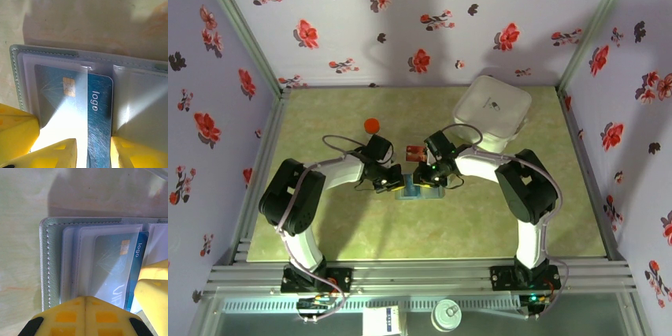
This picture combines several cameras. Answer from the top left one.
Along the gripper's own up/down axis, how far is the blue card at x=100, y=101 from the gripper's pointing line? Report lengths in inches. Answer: In the gripper's frame, the blue card at x=100, y=101 sits relative to its pointing line, up or down, at 0.9 inches up.
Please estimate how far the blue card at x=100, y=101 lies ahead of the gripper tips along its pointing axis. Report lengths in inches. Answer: Measured along the approach axis, the fingertips are short of the blue card at x=100, y=101 by 0.4 inches.
